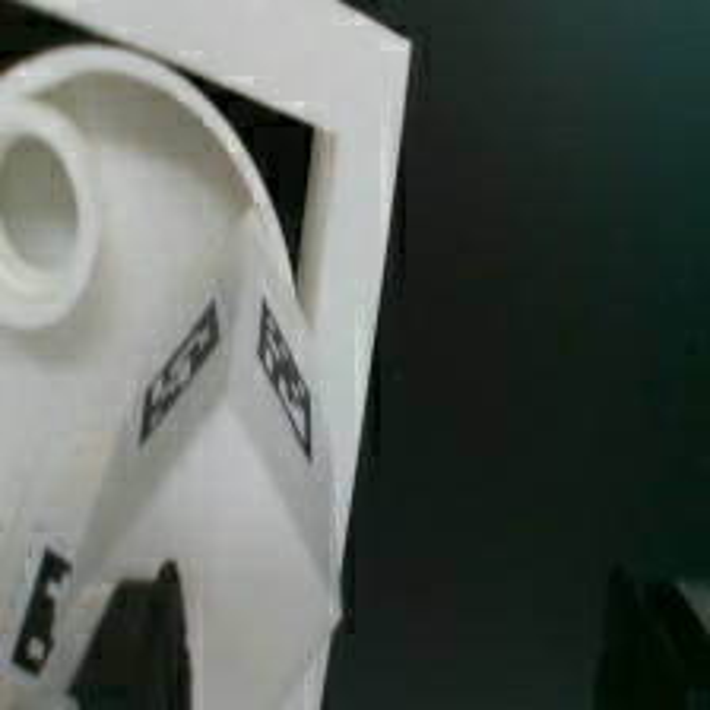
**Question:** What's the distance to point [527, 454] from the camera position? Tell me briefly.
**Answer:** It's about 0.227 m away.

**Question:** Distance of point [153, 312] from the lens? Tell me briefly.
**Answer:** Approximately 0.157 m.

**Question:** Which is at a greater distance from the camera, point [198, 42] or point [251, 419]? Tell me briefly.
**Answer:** It's point [198, 42].

